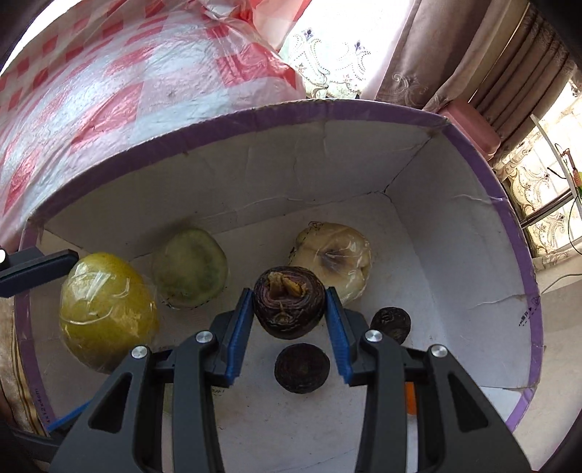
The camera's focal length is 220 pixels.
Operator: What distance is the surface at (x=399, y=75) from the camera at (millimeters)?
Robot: 634
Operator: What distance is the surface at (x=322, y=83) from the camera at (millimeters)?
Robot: 811
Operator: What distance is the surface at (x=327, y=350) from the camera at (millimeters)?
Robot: 167
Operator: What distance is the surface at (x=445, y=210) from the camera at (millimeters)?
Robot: 162
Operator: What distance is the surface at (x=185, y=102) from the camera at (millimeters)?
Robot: 99
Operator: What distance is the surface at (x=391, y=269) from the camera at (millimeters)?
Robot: 197
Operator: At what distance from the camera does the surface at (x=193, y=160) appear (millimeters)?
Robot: 105
